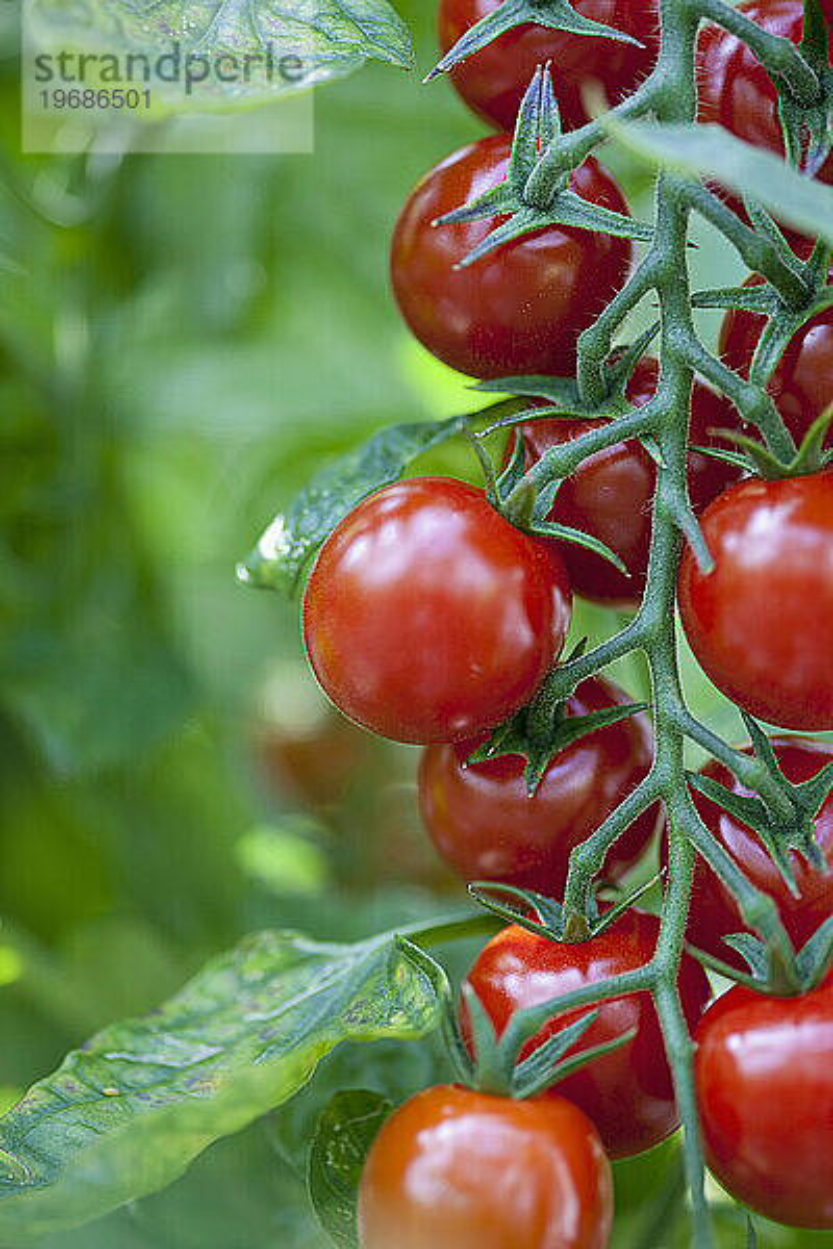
To grasp the shadowed tomato seen at column 432, row 613, what opening width is needed? Answer in centimeters. Digits only.
2.8

Using depth, how far is the green tomato leaf seen at column 336, row 500 from the shadowed tomato seen at column 432, row 613? Answer in centimeters. Digits only.
5.7

between the shadowed tomato seen at column 432, row 613 and the green tomato leaf seen at column 336, row 500 which is further from camera
green tomato leaf

